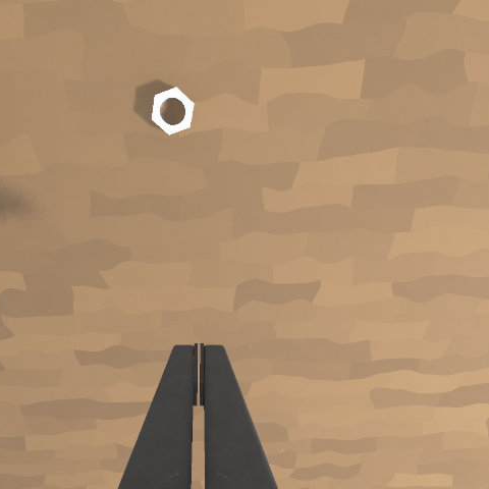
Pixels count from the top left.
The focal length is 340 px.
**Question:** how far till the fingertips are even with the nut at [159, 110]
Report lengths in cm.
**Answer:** Roughly 6.6 cm.

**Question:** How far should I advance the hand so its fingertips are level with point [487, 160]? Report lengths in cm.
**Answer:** Roughly 7.5 cm.

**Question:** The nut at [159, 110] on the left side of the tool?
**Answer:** Yes.

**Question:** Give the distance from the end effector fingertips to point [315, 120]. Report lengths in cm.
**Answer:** Roughly 11.1 cm.

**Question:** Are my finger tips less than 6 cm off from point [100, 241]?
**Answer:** No.

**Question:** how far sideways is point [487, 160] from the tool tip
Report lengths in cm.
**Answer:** Right 13.2 cm.

